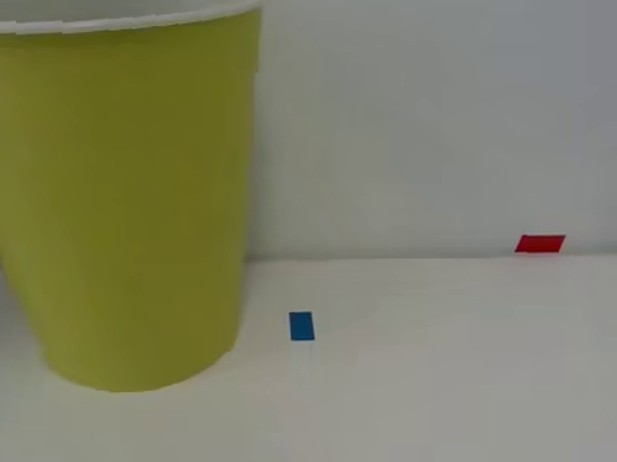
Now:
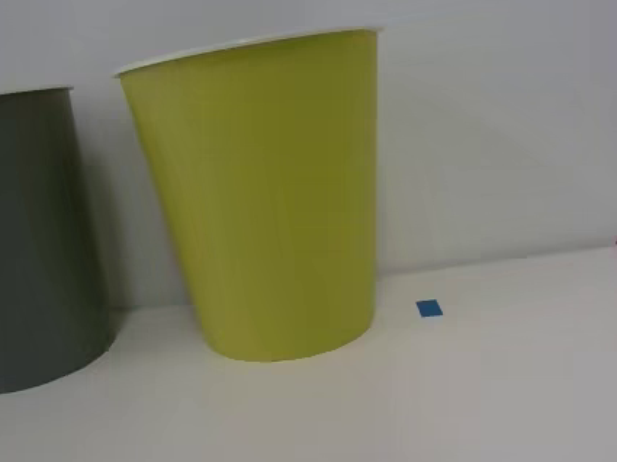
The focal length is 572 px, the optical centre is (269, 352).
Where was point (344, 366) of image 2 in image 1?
[190, 413]
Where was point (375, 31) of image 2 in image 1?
[257, 8]
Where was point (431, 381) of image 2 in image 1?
[280, 452]
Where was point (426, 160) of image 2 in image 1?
[323, 138]
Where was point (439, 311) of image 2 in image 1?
[311, 334]
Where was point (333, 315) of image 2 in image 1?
[183, 348]
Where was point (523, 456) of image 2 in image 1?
out of view
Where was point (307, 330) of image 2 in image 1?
[151, 364]
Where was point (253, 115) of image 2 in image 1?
[70, 124]
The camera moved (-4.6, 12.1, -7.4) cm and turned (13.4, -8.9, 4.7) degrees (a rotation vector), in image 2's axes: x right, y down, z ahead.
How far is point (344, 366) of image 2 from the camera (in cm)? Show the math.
Match in image 1: (190, 413)
Lens distortion: small
Corrected for the turn = (190, 413) rotated by (-13.4, 8.9, -4.7) degrees = (289, 556)
Shift in y = 556 - 366 = 190 px
Pixels from centre = 556 - 352 = 204 px
Depth = (focal length * move down - pixels from centre * move ahead) / shift = (572 * 12.1 - 204 * (-7.4)) / 190 = (6921.2 - (-1509.6)) / 190 = 8430.8 / 190 = 44.4 cm
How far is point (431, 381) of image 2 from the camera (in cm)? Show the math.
Match in image 1: (280, 452)
Lens distortion: small
Corrected for the turn = (280, 452) rotated by (-13.4, 8.9, -4.7) degrees = (389, 596)
Shift in y = 596 - 381 = 215 px
Pixels from centre = 596 - 352 = 244 px
Depth = (focal length * move down - pixels from centre * move ahead) / shift = (572 * 12.1 - 244 * (-7.4)) / 215 = (6921.2 - (-1805.6)) / 215 = 8726.8 / 215 = 40.6 cm
